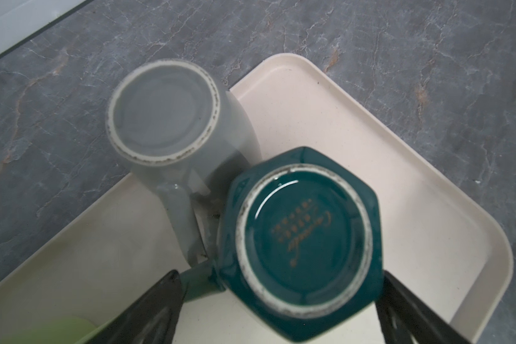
To separate the mug @ (180, 131) from the gripper, is it good advice to move the mug @ (180, 131) toward the camera image's right?
1) no
2) yes
=> 1
After giving the photo a quarter turn to the right, is the gripper above or below the mug @ (180, 131)?
1) below
2) above
=> 1
